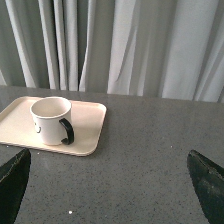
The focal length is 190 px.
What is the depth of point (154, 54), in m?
0.584
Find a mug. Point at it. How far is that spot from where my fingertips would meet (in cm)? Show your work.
Where the fingertips would meet: pixel (108, 154), depth ~ 10.0 cm
Mug: pixel (51, 120), depth ~ 40.2 cm
Ahead = object depth - fingertip depth = 40.2 - 10.0 = 30.2 cm
Right of the fingertips ~ -9.6 cm
Down from the fingertips ~ -0.5 cm
Straight-line distance = sqrt(ahead**2 + right**2 + down**2) = sqrt(30.2**2 + (-9.6)**2 + (-0.5)**2) = 31.7 cm
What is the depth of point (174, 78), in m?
0.598
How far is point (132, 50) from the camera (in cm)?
56.0
